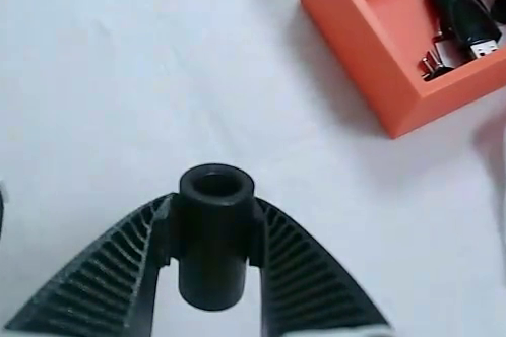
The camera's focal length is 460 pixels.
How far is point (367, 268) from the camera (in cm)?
21.3
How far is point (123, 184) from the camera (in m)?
0.24
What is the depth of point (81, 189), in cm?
24.2
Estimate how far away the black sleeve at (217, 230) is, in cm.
14.0
